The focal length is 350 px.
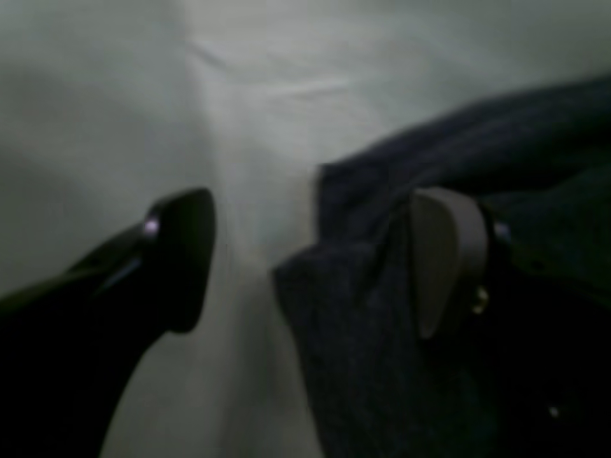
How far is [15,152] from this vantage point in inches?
7.09

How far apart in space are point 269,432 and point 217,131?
13.5cm

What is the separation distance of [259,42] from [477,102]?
101 millimetres

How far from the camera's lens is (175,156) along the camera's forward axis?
6.45 inches

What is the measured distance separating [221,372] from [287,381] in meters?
0.030

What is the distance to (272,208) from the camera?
0.512ft

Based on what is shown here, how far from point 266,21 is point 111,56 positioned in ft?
0.262

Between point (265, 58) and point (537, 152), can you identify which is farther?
point (265, 58)

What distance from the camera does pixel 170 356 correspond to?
0.513 feet

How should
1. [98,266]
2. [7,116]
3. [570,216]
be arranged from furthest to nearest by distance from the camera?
[7,116], [570,216], [98,266]

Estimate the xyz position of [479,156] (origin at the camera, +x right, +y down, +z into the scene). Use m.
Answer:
(0.062, -0.026, 0.122)

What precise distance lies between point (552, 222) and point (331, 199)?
0.266 feet

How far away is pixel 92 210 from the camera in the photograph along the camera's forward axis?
169 millimetres

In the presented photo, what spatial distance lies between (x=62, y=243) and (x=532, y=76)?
229 millimetres

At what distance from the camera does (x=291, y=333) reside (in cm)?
14.6

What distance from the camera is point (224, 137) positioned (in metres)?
0.161

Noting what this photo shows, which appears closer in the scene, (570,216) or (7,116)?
(570,216)

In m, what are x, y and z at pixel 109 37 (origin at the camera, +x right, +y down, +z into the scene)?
(-0.097, -0.095, 0.175)

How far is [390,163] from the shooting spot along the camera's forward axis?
136mm

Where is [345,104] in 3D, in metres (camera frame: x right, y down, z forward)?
(0.018, -0.055, 0.154)

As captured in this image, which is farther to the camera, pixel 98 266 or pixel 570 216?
pixel 570 216

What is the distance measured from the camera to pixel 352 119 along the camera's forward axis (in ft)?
0.503

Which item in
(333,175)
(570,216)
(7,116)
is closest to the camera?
(570,216)
